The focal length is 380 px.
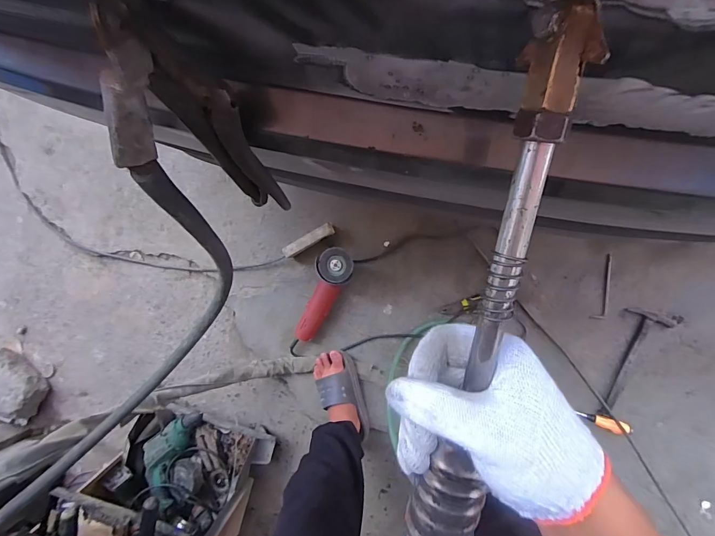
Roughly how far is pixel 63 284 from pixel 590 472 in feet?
4.765

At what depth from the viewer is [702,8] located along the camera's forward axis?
0.159 meters

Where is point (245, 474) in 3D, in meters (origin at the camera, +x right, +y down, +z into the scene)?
(-0.305, 0.564, 1.033)

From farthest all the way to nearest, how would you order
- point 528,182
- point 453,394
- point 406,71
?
point 406,71 > point 453,394 > point 528,182

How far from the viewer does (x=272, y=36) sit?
0.720 ft

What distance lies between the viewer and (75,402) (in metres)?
1.252

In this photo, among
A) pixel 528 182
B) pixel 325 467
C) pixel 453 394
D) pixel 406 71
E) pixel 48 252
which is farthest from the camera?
pixel 48 252

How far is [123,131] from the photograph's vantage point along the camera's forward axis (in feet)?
0.828

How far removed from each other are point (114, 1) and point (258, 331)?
102.4 centimetres

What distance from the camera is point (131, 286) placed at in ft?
3.895

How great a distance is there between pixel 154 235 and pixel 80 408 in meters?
0.626

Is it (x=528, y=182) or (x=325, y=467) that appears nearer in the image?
(x=528, y=182)

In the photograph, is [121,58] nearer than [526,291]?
Yes

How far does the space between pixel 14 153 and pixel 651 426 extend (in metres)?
2.008

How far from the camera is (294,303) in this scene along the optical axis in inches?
44.44

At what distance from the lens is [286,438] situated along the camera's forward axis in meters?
1.131

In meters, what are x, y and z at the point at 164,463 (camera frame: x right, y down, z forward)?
(-0.520, 0.528, 1.026)

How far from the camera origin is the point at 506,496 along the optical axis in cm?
19.9

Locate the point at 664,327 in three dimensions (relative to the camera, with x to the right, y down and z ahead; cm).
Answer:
(81.1, 15.6, 98.7)

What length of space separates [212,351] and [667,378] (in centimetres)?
128.4

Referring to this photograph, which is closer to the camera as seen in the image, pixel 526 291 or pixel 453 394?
pixel 453 394

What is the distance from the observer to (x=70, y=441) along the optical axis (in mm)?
752

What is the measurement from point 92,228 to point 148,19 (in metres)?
1.179
